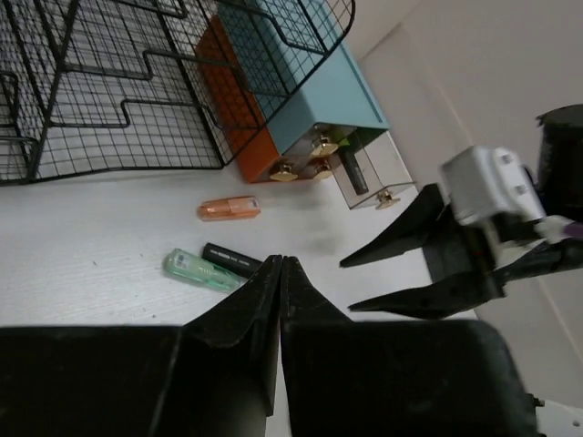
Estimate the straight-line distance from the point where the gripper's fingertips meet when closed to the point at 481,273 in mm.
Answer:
153

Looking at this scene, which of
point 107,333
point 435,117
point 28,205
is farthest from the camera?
point 435,117

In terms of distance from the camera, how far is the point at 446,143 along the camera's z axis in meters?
0.77

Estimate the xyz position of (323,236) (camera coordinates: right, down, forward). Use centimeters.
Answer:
(4.5, 1.9, 54.4)

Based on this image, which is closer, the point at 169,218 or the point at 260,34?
the point at 169,218

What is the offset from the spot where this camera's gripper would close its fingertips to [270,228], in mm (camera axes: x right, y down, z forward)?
(-26, -9, 333)

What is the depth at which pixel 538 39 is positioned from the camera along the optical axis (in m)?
0.64

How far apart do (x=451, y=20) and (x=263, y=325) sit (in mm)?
872

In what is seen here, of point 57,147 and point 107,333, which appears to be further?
point 57,147

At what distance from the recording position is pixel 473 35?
717mm

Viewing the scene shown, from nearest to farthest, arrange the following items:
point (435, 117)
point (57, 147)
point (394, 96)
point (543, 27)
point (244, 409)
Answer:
point (244, 409) → point (57, 147) → point (543, 27) → point (435, 117) → point (394, 96)

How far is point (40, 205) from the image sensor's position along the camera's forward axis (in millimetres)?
320

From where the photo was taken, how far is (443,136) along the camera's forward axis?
77.5 centimetres

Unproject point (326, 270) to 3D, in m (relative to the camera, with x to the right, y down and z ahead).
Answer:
(0.047, 0.068, 0.516)

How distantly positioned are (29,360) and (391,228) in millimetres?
279

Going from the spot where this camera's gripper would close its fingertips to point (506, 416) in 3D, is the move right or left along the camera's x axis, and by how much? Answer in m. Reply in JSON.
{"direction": "right", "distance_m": 0.024}

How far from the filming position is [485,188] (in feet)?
0.61

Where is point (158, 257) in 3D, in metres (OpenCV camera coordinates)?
(-0.141, 0.035, 0.368)

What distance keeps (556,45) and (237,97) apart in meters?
0.58

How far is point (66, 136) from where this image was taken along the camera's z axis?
35.9 centimetres

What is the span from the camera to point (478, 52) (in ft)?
2.34

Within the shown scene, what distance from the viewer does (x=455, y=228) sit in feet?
0.81

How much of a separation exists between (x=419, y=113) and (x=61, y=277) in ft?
2.50

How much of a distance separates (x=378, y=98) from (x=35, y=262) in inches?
31.39

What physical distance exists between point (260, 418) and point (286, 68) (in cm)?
39.4

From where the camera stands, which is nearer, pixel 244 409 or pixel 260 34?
pixel 244 409

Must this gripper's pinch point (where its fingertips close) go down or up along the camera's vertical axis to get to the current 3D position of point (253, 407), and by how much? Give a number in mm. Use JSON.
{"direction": "down", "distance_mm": 19}
